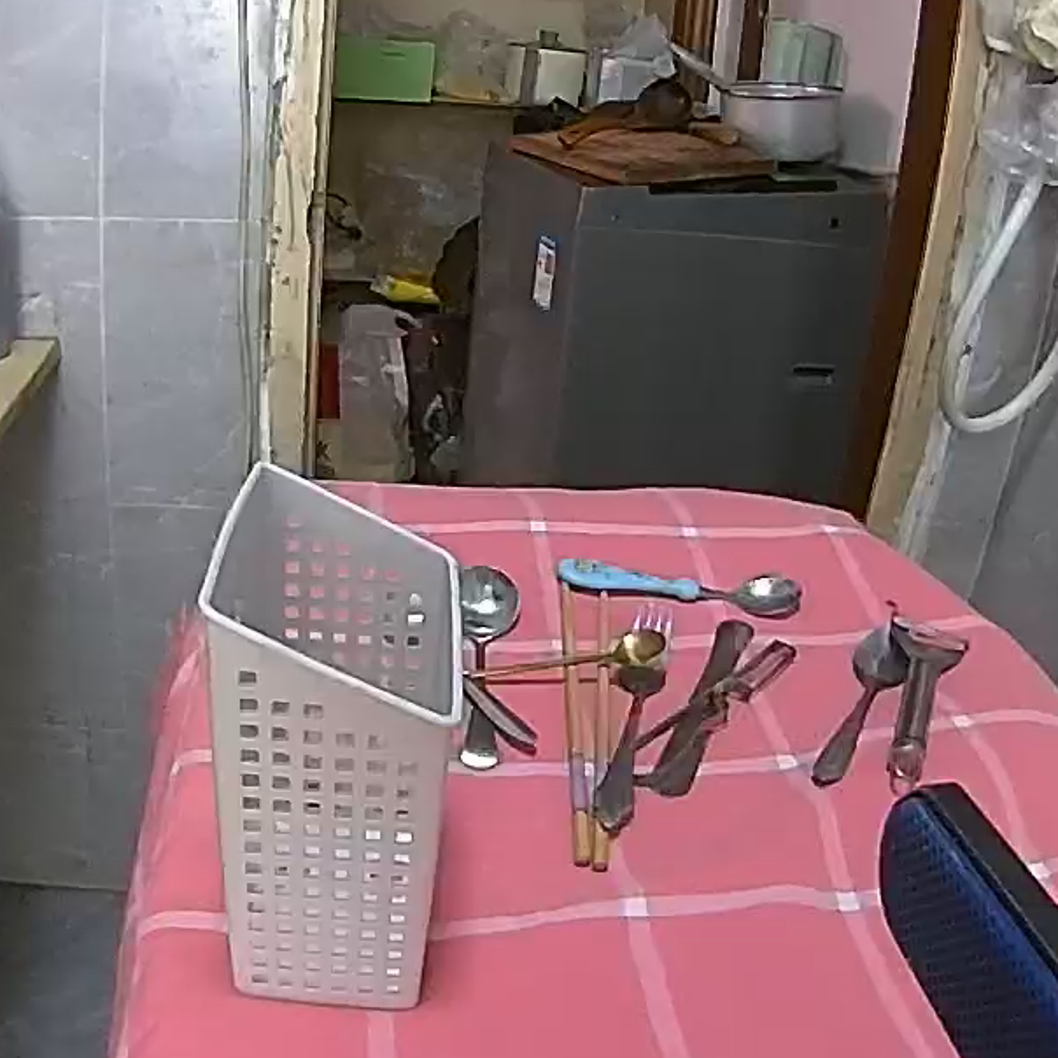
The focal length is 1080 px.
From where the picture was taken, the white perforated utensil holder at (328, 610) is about 16 inches away.
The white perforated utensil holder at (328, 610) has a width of 3 inches.
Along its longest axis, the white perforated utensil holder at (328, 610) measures 7 inches.
